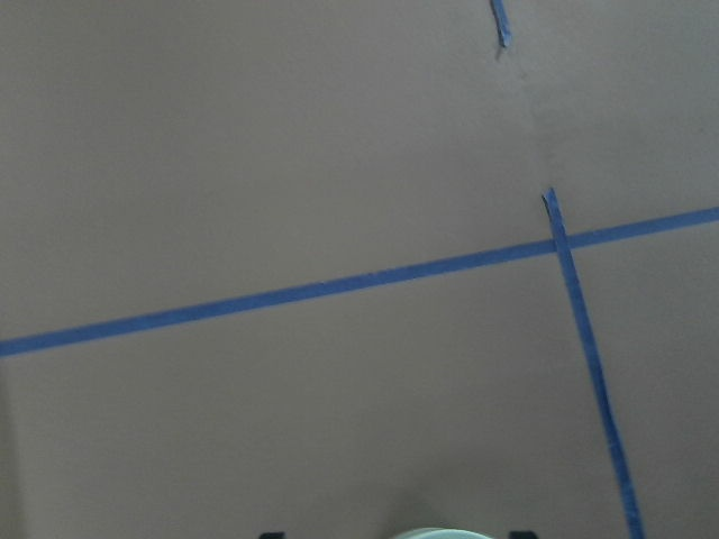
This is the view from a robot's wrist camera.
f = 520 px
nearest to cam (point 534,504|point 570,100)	point 534,504
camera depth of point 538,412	33.8 centimeters
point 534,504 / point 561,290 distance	13.9 centimeters
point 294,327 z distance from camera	33.3 centimeters
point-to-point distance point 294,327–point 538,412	16.7 centimeters
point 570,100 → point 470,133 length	8.1 centimeters
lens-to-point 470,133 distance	36.9 centimeters
